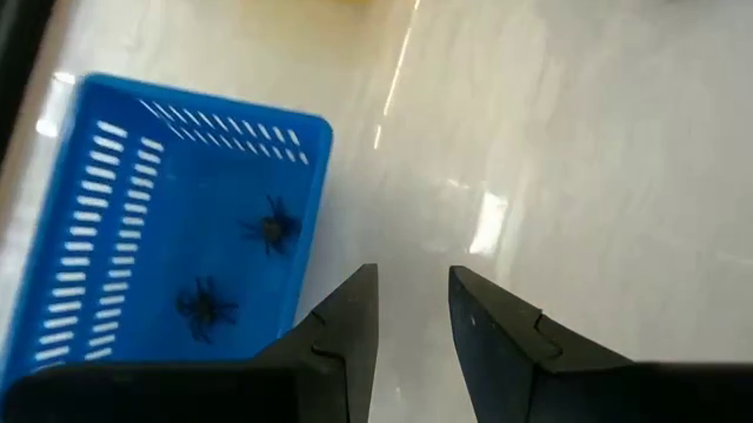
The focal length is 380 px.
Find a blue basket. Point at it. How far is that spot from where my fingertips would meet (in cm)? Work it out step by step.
Where the fingertips would meet: at (415, 281), depth: about 11.0 cm
Blue basket: at (177, 158), depth: about 21.4 cm
Forward = object depth - fingertip depth = 21.4 - 11.0 = 10.4 cm
Right of the fingertips: about -12.5 cm
Down from the fingertips: about -5.1 cm
Straight-line distance = sqrt(forward^2 + right^2 + down^2) = sqrt(10.4^2 + (-12.5)^2 + (-5.1)^2) = 17.0 cm
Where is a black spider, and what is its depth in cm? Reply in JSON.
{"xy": [207, 311], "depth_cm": 21.0}
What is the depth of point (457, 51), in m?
0.218
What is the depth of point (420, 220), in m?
0.213
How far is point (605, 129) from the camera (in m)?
0.212
